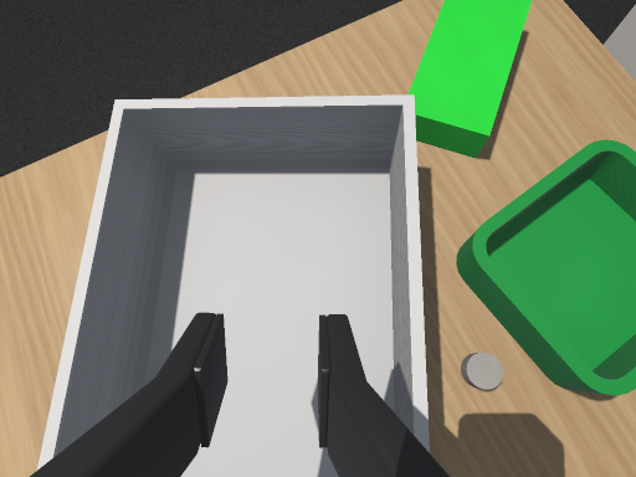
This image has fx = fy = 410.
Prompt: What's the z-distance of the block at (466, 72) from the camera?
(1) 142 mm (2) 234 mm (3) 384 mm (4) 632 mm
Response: (2)

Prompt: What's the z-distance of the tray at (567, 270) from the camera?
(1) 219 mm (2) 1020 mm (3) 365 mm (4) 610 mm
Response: (1)

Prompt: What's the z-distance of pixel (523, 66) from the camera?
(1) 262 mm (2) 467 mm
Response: (1)

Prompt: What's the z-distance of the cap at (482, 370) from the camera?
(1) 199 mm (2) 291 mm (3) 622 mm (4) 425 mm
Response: (1)

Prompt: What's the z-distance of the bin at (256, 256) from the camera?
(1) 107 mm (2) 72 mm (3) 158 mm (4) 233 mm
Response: (4)

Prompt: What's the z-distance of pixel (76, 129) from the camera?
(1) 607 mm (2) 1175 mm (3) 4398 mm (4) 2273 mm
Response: (2)

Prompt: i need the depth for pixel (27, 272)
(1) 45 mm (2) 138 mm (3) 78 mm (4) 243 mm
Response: (4)

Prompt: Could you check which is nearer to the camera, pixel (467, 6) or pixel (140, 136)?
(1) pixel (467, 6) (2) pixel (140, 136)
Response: (2)

